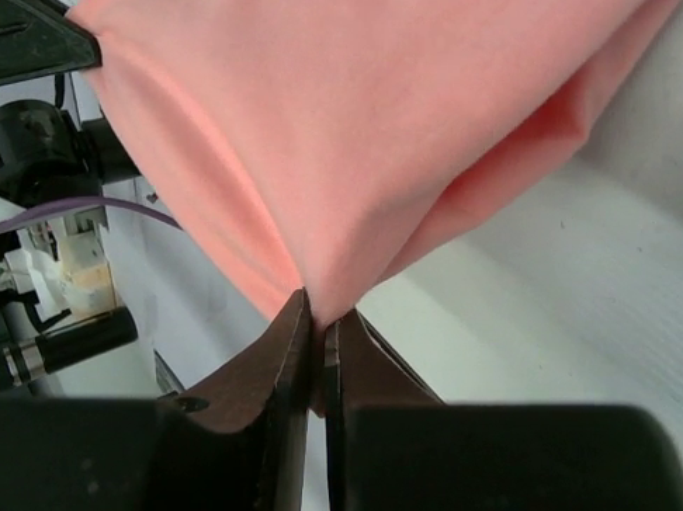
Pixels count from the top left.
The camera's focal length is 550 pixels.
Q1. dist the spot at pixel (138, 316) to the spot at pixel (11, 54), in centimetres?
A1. That's roughly 73.7 centimetres.

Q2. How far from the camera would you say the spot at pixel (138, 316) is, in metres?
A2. About 0.946 metres.

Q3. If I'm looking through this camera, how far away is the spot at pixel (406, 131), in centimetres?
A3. The depth is 16.8 centimetres.

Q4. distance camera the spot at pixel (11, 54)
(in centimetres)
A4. About 26.3 centimetres.

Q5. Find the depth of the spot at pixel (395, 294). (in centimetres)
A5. The camera is 30.2 centimetres from the spot at pixel (395, 294).

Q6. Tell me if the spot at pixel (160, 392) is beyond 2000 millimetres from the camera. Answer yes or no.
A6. No

